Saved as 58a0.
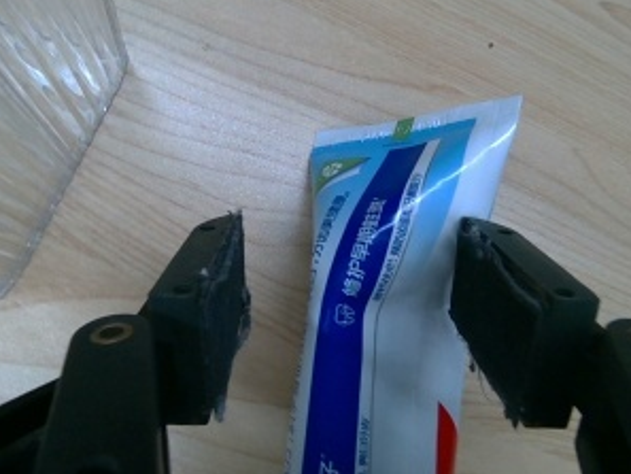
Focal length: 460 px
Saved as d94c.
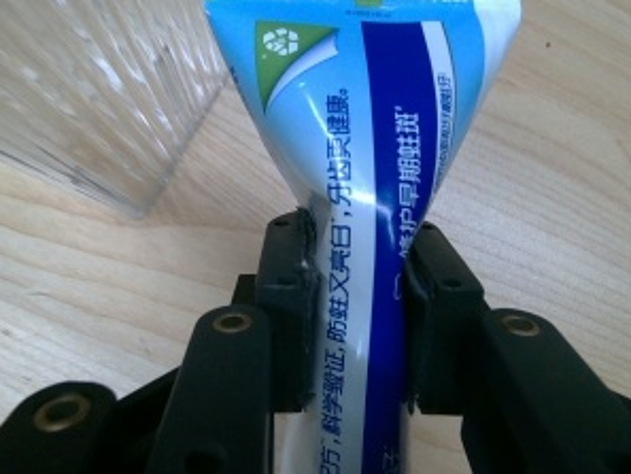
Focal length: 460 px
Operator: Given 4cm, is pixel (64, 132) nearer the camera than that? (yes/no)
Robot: No
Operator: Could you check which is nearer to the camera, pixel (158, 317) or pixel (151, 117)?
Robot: Pixel (151, 117)
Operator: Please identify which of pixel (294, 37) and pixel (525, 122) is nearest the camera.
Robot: Pixel (294, 37)
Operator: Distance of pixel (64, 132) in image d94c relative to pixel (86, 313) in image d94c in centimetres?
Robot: 8.0cm
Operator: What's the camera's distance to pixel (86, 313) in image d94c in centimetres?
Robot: 15.3cm
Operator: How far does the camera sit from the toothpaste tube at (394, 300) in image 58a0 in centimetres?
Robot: 10.2cm
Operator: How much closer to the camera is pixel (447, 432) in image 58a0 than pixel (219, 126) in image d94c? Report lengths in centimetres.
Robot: 6.1cm
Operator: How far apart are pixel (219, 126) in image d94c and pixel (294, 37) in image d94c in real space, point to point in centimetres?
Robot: 9.5cm
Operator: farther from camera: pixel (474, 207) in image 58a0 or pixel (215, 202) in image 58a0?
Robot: Pixel (215, 202) in image 58a0
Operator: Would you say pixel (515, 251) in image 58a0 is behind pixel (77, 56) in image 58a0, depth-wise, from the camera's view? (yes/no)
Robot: No
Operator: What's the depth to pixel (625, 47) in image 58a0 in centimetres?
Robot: 17.0cm
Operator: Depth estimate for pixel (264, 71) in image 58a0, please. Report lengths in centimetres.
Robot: 14.2cm
